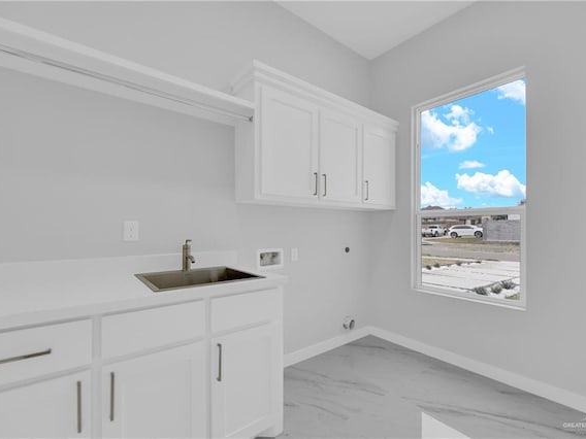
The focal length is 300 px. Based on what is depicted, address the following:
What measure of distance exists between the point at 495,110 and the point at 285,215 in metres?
1.95

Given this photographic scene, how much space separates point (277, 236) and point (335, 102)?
119cm

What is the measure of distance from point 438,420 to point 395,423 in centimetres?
28

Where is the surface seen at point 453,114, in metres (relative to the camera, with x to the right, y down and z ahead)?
(1.48, -0.97, 2.77)

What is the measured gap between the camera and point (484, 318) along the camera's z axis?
2454 millimetres

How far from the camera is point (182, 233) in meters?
1.96

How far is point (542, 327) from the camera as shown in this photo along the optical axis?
2142 millimetres

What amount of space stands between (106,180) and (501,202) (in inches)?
111

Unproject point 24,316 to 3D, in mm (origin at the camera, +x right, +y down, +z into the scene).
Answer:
(-892, 323, 984)

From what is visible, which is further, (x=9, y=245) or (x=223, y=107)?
(x=223, y=107)

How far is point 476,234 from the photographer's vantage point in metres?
2.59

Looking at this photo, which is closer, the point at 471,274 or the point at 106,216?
the point at 106,216

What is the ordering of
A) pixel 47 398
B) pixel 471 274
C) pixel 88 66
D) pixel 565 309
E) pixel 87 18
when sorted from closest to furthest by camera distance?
pixel 47 398 < pixel 88 66 < pixel 87 18 < pixel 565 309 < pixel 471 274

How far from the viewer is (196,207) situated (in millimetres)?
2027

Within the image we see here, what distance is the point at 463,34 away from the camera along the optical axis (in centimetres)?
261

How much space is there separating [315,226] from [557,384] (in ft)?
6.81

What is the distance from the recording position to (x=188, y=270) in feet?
6.08

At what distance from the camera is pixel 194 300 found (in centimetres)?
137

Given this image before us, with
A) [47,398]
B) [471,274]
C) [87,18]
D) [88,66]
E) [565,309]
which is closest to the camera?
[47,398]

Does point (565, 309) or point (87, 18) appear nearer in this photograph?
point (87, 18)

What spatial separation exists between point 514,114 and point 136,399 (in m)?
3.08

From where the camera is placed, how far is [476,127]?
2610 mm

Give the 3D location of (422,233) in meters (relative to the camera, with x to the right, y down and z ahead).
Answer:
(1.28, 0.14, 2.96)
